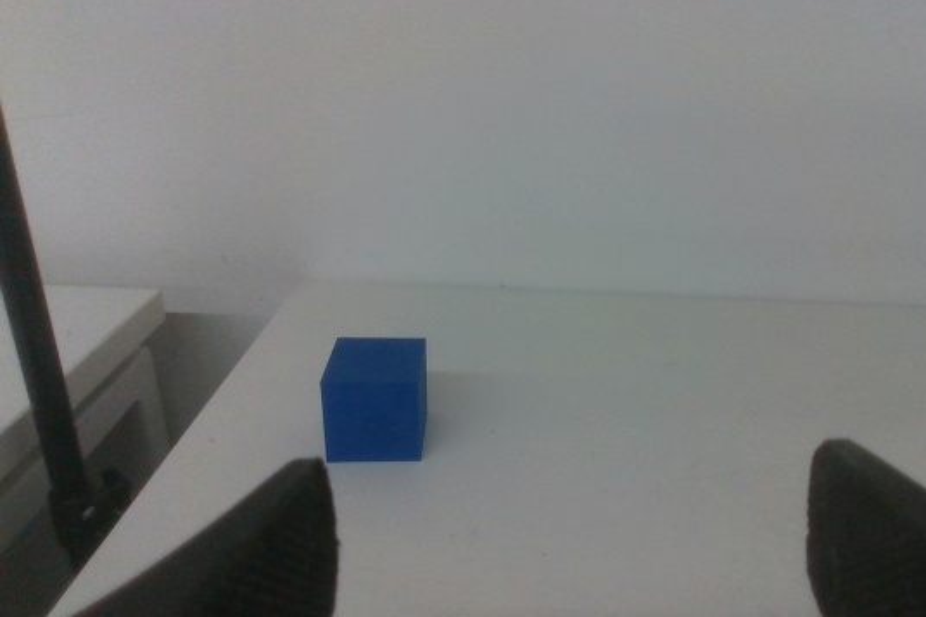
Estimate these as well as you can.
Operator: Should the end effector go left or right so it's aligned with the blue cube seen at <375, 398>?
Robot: Left.
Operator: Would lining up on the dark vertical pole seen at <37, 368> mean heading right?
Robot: No.
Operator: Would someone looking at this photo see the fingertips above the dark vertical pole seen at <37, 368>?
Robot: No.
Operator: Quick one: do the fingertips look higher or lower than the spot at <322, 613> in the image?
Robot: Higher.
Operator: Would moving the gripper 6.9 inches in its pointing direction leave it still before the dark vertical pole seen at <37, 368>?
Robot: Yes.
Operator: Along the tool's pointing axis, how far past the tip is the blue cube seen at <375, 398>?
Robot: 0.272 meters.
